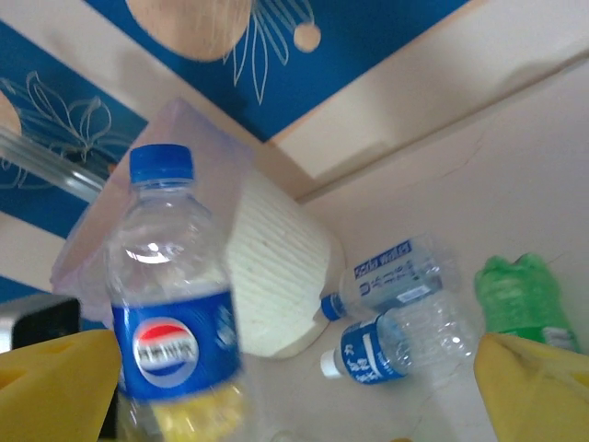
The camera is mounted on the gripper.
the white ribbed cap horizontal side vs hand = right
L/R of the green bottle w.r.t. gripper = right
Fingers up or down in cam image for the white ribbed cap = down
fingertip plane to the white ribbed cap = 0.209 metres
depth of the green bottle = 0.288 metres
